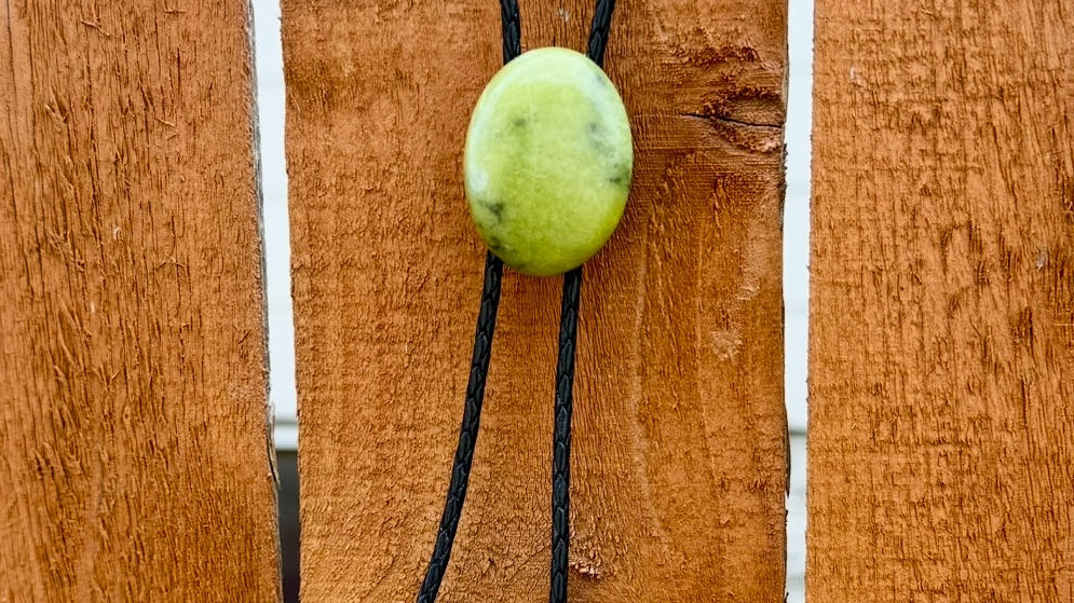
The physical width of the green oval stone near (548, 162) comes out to 3.1 cm.
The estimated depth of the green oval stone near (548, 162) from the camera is 31.2 cm.
